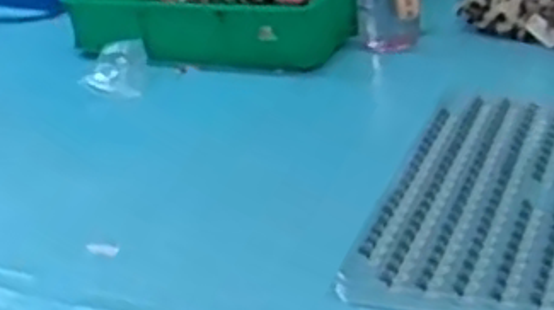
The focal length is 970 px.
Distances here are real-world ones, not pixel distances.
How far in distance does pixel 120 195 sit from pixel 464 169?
0.38 m

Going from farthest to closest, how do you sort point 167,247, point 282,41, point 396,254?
1. point 282,41
2. point 167,247
3. point 396,254

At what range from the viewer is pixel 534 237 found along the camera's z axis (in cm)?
78.3

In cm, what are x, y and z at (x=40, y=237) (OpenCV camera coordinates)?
(-24.7, 8.6, 99.9)

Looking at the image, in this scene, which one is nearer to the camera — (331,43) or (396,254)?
(396,254)

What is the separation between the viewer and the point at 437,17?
124.0cm

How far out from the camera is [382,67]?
3.844ft

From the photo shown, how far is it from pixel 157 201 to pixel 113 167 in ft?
0.20

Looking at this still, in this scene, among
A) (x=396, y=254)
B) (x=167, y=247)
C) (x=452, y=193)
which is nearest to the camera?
(x=396, y=254)

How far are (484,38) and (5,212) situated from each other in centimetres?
60.1

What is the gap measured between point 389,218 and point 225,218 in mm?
266

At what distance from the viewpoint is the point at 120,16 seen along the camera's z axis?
1.21 meters

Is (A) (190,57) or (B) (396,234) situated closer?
(B) (396,234)

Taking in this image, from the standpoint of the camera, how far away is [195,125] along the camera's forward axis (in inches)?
43.01

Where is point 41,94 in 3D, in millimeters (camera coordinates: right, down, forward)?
(-290, -74, 1190)

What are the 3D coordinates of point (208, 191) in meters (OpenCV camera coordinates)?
(-0.075, 0.041, 1.064)

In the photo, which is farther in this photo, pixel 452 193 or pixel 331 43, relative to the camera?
pixel 331 43

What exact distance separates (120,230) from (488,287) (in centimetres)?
44.2

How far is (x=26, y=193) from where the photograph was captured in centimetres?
104.5

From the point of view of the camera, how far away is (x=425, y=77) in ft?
3.72

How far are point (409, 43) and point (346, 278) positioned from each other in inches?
20.95

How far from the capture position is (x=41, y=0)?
5.271 feet

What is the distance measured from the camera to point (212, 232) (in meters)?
1.04
